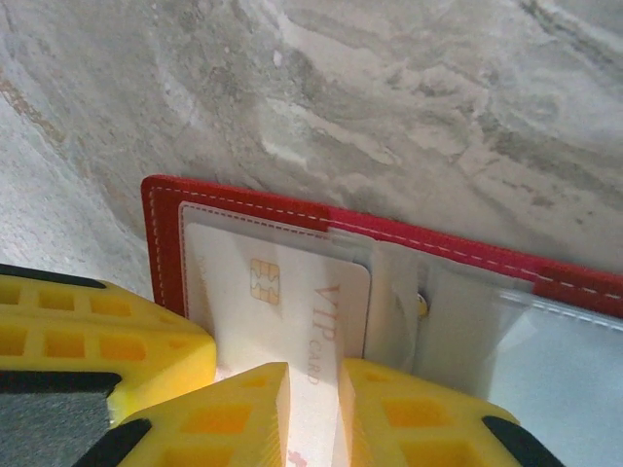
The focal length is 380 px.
left/right shift for the card:
left by 1.1 cm
sensor-to-card distance:
9.7 cm
fingers-to-card vertical offset, gripper frame:
up by 1.5 cm
